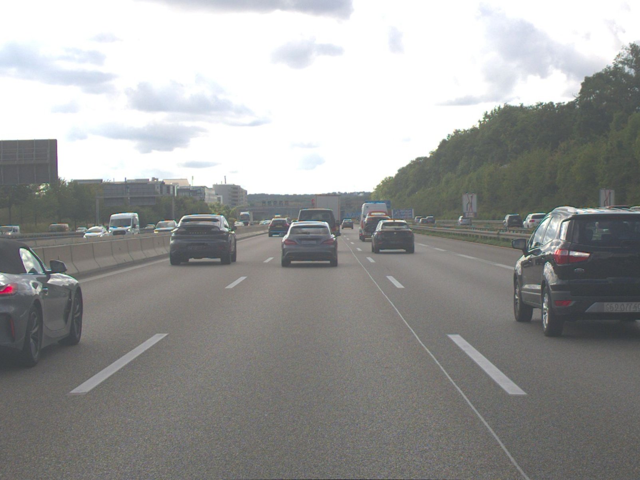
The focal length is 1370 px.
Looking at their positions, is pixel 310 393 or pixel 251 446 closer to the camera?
pixel 251 446

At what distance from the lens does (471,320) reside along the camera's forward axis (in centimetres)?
1969

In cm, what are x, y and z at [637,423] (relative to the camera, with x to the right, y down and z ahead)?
(234, 134, 1006)

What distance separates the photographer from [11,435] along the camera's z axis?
379 inches

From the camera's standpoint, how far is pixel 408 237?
2271 inches

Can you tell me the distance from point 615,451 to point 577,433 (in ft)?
2.51

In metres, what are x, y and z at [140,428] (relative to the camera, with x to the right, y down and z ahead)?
(-1.31, 1.36, 10.00)

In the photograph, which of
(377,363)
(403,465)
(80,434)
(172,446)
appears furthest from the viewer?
(377,363)

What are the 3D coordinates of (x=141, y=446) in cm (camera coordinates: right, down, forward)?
(-119, 136, 915)

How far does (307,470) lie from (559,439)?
6.36 ft

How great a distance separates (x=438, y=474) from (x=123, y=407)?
368cm

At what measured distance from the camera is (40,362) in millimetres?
14243

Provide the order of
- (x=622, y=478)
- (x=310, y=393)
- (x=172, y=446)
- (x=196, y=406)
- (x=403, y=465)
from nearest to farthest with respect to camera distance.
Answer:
(x=622, y=478) < (x=403, y=465) < (x=172, y=446) < (x=196, y=406) < (x=310, y=393)

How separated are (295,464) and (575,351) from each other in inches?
289

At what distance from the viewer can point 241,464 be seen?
8548 millimetres

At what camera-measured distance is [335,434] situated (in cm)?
964

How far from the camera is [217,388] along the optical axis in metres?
12.2

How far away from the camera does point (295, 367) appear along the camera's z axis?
1384cm

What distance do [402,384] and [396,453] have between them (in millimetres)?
3637

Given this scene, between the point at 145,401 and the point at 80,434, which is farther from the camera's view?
the point at 145,401

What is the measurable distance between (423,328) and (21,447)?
1000 cm

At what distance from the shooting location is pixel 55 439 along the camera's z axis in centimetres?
944

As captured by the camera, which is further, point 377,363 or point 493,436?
point 377,363
